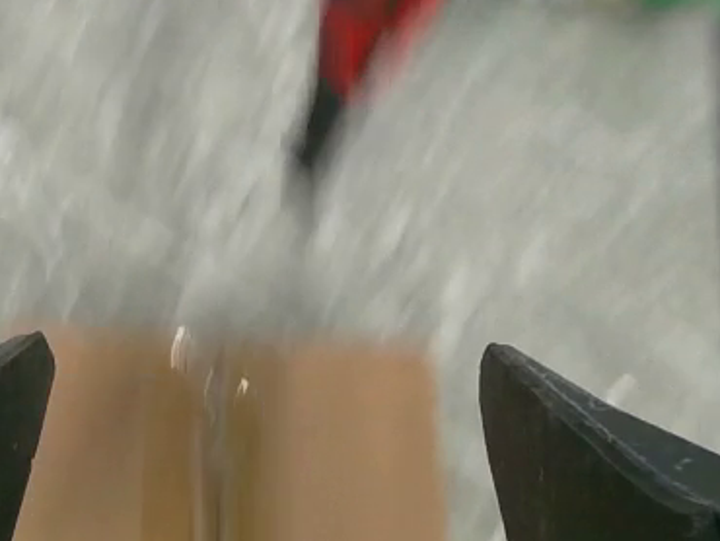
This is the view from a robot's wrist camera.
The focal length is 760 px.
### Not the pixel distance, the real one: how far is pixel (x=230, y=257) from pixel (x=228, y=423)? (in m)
Looks like 0.15 m.

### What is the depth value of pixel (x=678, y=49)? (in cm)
Estimated at 53 cm.

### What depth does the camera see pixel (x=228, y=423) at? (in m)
0.27 m or so.

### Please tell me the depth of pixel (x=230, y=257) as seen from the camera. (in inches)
16 in or so.

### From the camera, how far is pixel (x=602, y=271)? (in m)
0.45 m or so.

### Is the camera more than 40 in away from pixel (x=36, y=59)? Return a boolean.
false

